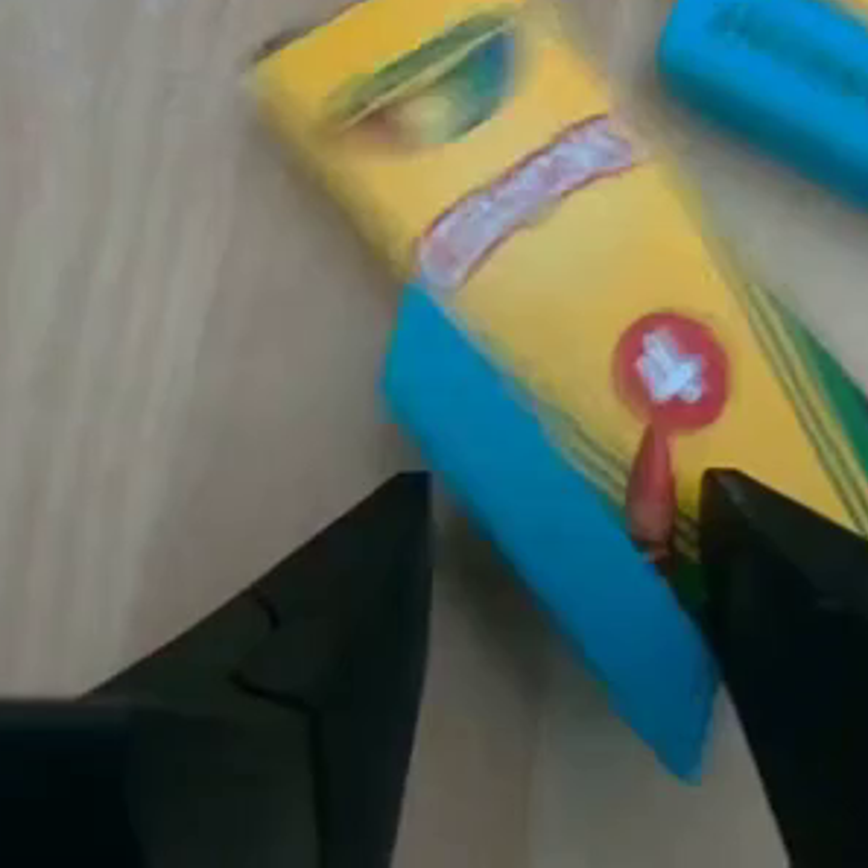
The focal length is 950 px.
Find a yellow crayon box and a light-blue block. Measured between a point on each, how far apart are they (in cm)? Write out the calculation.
Yellow crayon box: at (439, 103), depth ≈ 10.7 cm
Light-blue block: at (547, 518), depth ≈ 9.3 cm
Difference across the image ≈ 4.6 cm
Depth difference = 10.7 − 9.3 = 1.4 cm
Straight-line distance = √(difference across the image² + depth difference²) = √(4.6² + 1.4²) = 4.8 cm
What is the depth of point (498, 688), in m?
0.096
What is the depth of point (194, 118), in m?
0.108
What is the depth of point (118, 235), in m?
0.103
